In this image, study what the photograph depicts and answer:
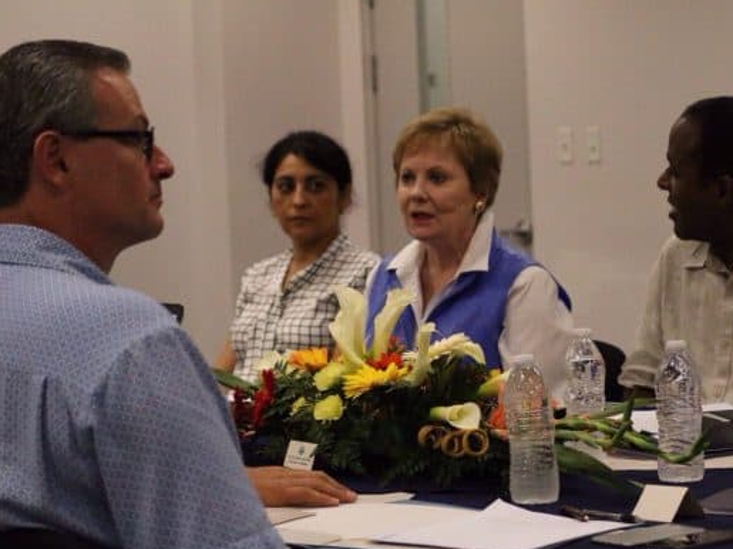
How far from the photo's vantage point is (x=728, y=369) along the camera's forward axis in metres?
3.39

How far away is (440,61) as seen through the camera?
6.76 meters

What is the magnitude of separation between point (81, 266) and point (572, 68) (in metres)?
4.37

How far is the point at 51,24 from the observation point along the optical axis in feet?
20.2

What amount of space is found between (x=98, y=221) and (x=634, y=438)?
1.13 meters

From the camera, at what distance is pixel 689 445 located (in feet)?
8.42

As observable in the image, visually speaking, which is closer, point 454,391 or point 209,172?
point 454,391

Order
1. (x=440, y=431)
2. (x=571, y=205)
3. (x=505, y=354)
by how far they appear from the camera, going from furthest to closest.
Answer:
1. (x=571, y=205)
2. (x=505, y=354)
3. (x=440, y=431)

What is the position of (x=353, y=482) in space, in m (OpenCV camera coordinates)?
(-0.02, 0.36, 2.55)

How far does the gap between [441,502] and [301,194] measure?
2.33m

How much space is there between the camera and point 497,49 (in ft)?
21.2

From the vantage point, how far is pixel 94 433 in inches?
63.7

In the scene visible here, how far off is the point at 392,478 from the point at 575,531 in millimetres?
507

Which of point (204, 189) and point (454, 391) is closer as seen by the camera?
point (454, 391)

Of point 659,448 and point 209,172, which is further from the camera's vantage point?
point 209,172

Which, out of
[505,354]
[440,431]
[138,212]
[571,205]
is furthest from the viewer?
[571,205]

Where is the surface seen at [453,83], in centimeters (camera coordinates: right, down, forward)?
(39, -87, 667)

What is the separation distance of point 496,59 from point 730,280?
127 inches

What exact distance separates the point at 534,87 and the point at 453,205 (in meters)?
2.63

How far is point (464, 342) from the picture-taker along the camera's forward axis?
8.52 ft

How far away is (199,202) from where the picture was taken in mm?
6703

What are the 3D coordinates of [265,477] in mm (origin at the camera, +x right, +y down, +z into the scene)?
(-163, 328, 2381)

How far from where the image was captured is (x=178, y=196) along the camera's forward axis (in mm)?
6670
